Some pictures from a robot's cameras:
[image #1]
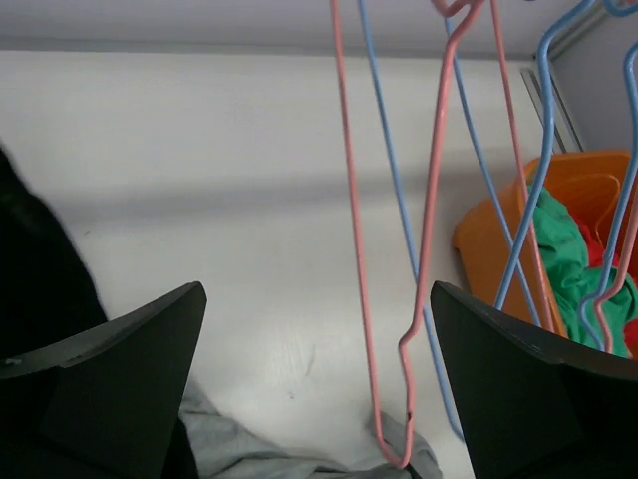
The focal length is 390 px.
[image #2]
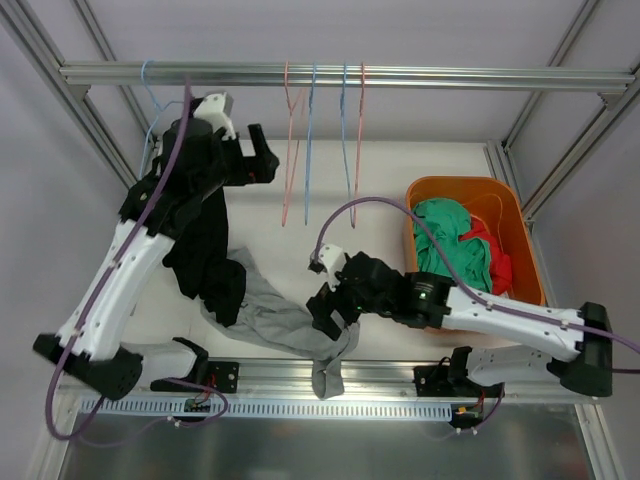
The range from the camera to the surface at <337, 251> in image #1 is 21.9 inches.
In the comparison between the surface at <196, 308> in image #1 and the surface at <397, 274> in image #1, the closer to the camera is the surface at <196, 308> in image #1.
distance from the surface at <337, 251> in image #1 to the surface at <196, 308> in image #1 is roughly 16.6 inches
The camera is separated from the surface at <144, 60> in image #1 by 21.6 inches.
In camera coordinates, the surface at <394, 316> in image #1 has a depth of 21.9 inches.
